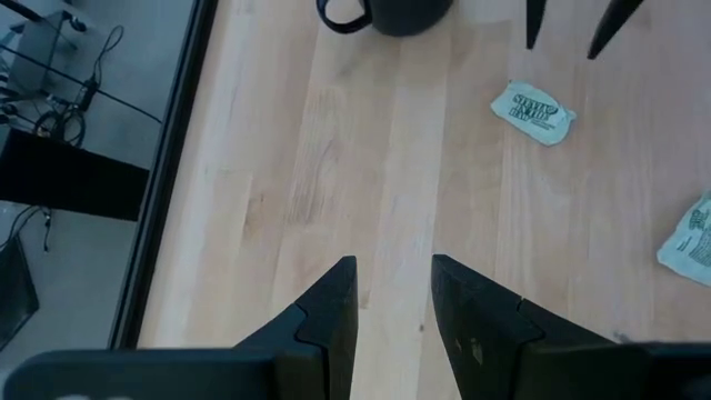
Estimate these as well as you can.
Q1. how far forward must the claw go to be level with the black handled mug
(Unit: cm) Answer in JSON.
A1. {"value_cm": 26.6}

Q2. Gripper needs to face the black handled mug. What's the shift across and up/down? (Unit: cm) Answer in JSON. Use signs: + is right and up.
A2. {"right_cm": 2.8, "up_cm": 10.4}

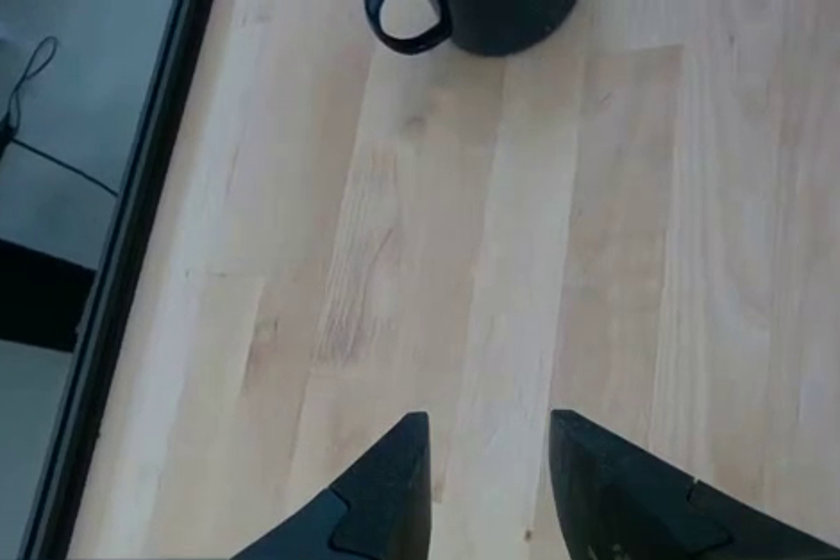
Q3. how far forward must the claw go to be level with the black handled mug
(Unit: cm) Answer in JSON.
A3. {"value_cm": 26.3}

Q4. Gripper needs to face the black handled mug. What's the shift across and up/down? (Unit: cm) Answer in JSON. Count right and up as positive.
A4. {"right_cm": 2.2, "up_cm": 10.4}

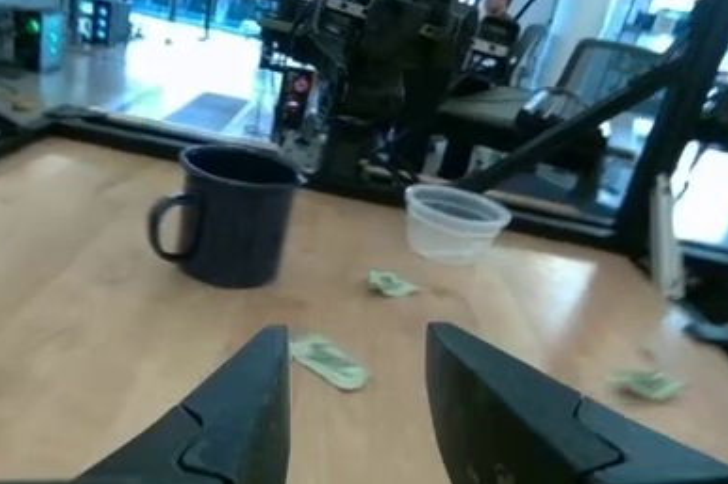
Q5. how far forward must the claw go to be level with the black handled mug
(Unit: cm) Answer in JSON.
A5. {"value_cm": 35.1}

